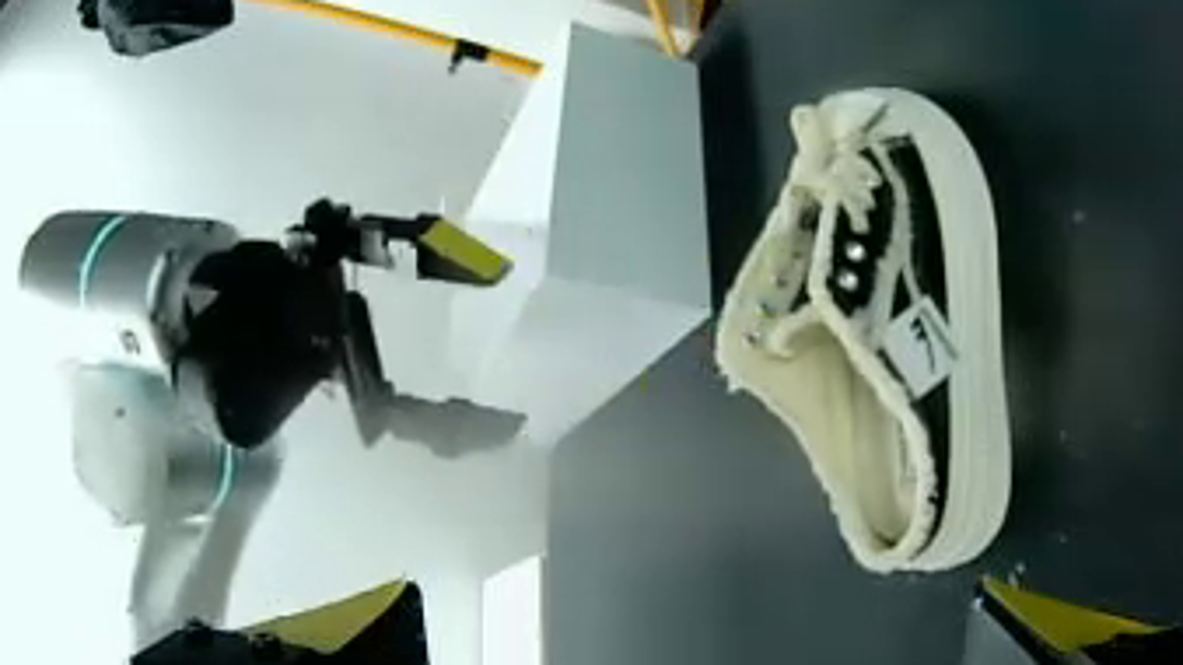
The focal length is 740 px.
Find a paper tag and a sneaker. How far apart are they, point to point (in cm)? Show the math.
Paper tag: pixel (918, 344), depth ~ 31.0 cm
Sneaker: pixel (862, 302), depth ~ 31.3 cm
Gap in the image plane ~ 3.0 cm
Depth gap = 31.3 - 31.0 = 0.3 cm
Distance = sqrt(gap in the image plane**2 + depth gap**2) = sqrt(3.0**2 + 0.3**2) = 3.0 cm
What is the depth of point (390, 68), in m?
1.98
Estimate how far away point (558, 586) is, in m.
0.78
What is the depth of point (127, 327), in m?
0.33
